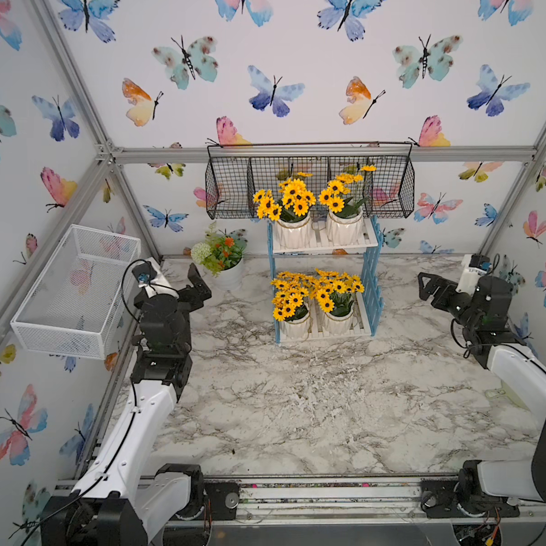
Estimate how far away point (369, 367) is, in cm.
96.4
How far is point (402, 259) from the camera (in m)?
1.23
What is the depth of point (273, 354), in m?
0.99
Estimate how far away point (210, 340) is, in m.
1.02
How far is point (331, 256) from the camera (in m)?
1.26
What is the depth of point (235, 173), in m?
0.98
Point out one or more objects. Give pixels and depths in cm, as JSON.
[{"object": "blue white wooden shelf", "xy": [356, 260], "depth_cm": 122.3}]
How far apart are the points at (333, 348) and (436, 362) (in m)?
0.29
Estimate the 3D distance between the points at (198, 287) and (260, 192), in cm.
25.6
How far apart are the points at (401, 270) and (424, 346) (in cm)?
30.9
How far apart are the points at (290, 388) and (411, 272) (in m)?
0.59
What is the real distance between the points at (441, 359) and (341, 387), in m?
0.30
